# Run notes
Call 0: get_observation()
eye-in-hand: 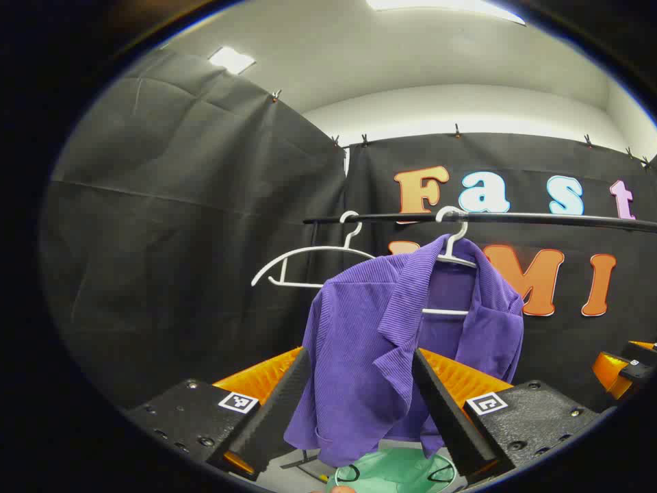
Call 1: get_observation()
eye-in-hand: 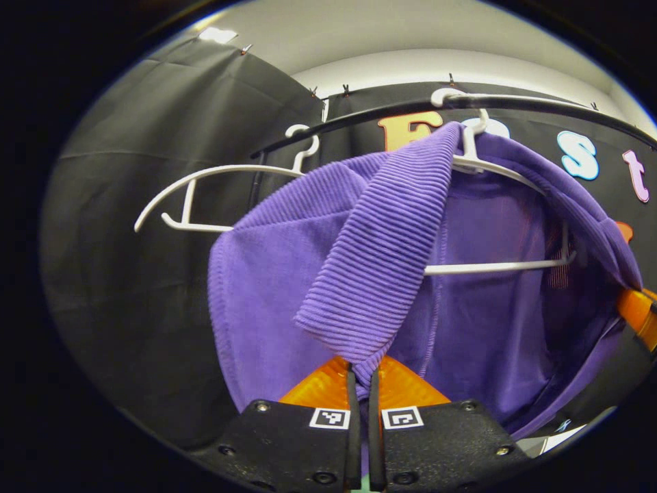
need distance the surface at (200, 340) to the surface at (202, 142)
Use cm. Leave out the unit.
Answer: 63.7
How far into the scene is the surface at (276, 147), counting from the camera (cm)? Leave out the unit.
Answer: 32.4
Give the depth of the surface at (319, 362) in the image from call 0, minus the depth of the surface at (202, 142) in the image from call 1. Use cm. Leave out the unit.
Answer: -23.1
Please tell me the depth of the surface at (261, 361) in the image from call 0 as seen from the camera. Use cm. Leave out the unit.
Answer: 68.2
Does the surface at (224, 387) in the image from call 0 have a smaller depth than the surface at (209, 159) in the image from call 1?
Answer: Yes
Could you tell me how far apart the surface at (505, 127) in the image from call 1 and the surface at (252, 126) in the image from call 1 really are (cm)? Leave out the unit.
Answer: 90.2
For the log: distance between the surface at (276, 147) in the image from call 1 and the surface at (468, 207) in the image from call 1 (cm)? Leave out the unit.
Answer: 30.8
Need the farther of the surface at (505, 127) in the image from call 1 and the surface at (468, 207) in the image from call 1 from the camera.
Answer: surface at (505, 127) in the image from call 1
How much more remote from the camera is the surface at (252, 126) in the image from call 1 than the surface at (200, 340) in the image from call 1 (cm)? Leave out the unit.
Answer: 11.6
